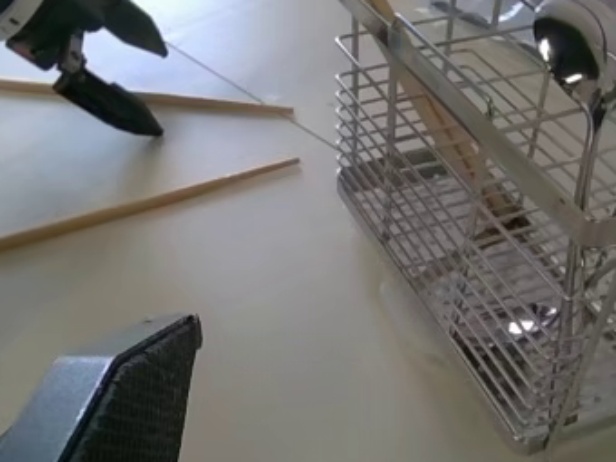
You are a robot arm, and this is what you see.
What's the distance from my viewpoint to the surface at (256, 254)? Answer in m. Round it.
0.41 m
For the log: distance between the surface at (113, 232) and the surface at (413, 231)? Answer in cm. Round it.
18 cm
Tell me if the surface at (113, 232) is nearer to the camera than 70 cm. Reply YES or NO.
YES
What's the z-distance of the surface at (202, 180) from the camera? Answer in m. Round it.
0.46 m
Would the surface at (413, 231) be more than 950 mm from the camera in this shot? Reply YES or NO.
NO
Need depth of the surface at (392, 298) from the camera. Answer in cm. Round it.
37 cm
